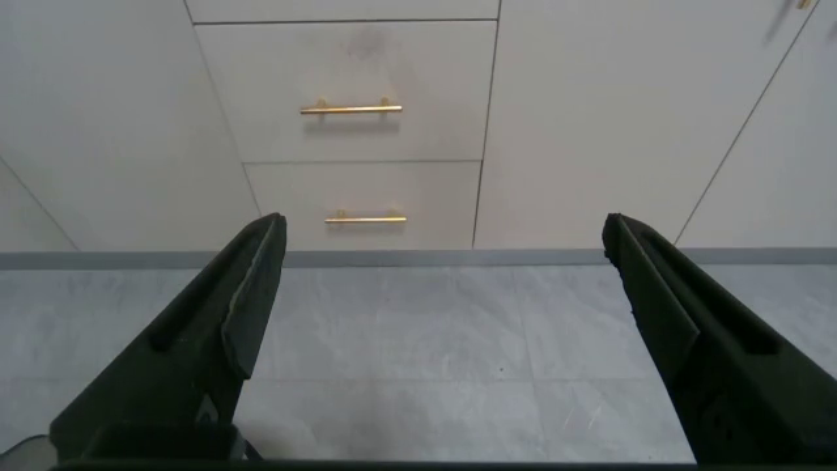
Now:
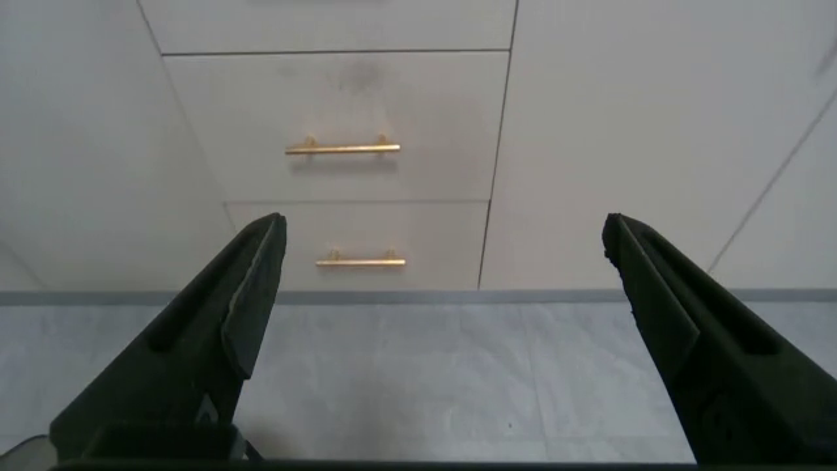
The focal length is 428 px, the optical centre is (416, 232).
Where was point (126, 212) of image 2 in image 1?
[153, 173]
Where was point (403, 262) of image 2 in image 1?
[404, 219]
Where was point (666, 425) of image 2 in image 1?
[644, 369]
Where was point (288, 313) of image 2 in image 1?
[297, 276]
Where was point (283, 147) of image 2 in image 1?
[298, 107]
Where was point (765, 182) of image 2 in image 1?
[732, 146]
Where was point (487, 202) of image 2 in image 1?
[480, 164]
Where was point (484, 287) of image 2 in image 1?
[479, 245]
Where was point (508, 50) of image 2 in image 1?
[495, 19]
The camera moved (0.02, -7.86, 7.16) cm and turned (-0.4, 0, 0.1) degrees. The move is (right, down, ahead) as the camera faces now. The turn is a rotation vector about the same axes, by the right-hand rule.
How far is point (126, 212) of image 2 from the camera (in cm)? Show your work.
In image 1: (153, 173)
Lens distortion: small
Corrected for the turn = (153, 173) rotated by (0.4, 0, -0.1) degrees = (153, 170)
Shift in y = 170 - 212 = -42 px
Pixels from centre = 170 - 232 = -62 px
Depth = (focal length × move down - pixels from centre × move ahead) / shift = (428 × (-7.86) - (-62) × 7.16) / (-42) = (-3364.08 - (-443.92)) / (-42) = -2920.16 / (-42) = 69.5 cm
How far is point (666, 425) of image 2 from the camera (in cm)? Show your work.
In image 1: (644, 369)
Lens distortion: small
Corrected for the turn = (644, 369) rotated by (0.4, 0, -0.1) degrees = (644, 365)
Shift in y = 365 - 425 = -60 px
Pixels from centre = 365 - 232 = 133 px
Depth = (focal length × move down - pixels from centre × move ahead) / shift = (428 × (-7.86) - 133 × 7.16) / (-60) = (-3364.08 - 952.28) / (-60) = -4316.36 / (-60) = 71.9 cm
